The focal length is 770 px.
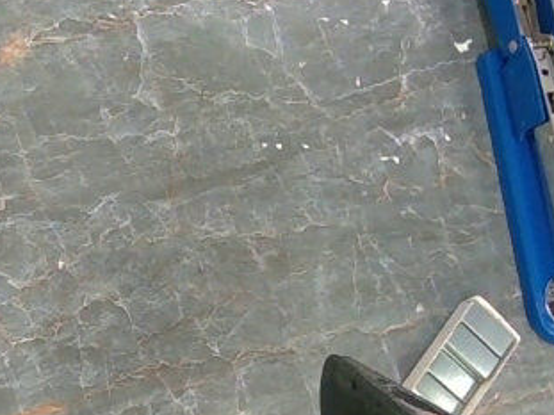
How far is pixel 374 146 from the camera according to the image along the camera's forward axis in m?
0.405

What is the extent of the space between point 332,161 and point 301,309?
0.075 m

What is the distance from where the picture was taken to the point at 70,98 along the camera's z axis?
1.166 feet

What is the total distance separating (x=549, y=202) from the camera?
0.414 meters

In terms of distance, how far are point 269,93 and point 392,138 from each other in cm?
6.6

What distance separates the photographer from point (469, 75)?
17.07 inches

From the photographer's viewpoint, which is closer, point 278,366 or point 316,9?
point 278,366

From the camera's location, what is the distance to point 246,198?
374 millimetres

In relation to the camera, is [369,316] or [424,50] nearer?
[369,316]

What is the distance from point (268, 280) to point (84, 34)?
146 mm

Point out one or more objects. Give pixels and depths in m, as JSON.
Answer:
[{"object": "stapler", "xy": [535, 152], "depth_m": 0.420}]

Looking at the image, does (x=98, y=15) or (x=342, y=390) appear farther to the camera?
(x=98, y=15)

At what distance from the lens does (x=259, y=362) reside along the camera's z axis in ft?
1.172

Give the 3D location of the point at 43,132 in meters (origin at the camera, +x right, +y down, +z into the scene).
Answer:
(-0.107, -0.035, 0.347)

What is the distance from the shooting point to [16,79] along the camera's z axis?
349 millimetres

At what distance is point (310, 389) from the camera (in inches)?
14.28

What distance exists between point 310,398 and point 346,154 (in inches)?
4.75

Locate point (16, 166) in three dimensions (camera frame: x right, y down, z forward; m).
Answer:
(-0.118, -0.019, 0.339)
